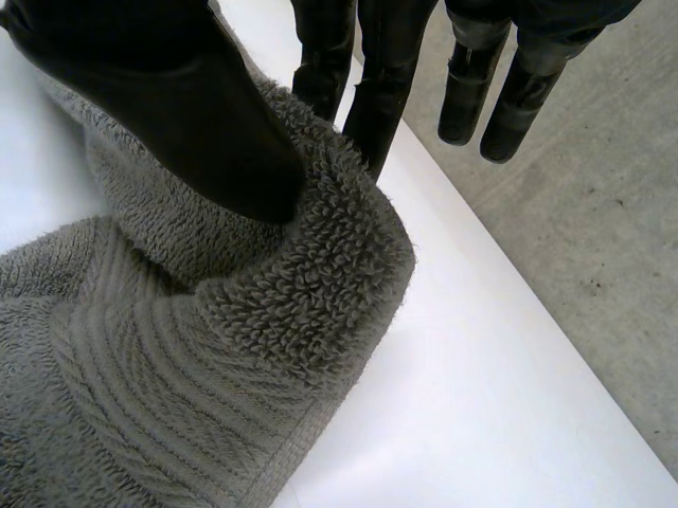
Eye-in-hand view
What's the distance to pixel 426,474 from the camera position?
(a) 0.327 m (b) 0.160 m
a
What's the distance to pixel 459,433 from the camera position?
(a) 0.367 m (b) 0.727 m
a
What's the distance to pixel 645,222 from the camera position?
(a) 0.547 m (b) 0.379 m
a
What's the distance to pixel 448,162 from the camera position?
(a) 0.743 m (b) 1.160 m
a
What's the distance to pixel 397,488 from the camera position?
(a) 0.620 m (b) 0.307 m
b
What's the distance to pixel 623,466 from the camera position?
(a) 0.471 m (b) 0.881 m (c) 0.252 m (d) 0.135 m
a
